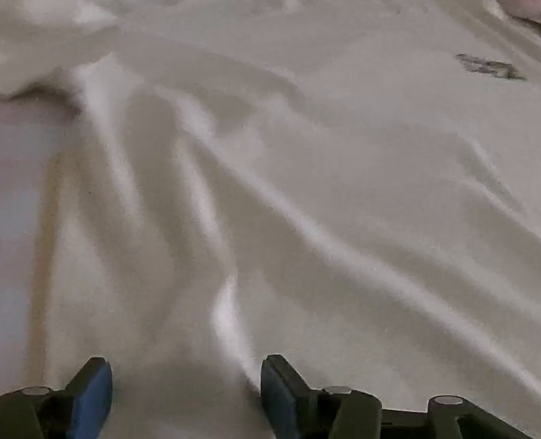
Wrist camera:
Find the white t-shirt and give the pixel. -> [356, 159]
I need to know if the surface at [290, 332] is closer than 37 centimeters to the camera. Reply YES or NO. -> YES
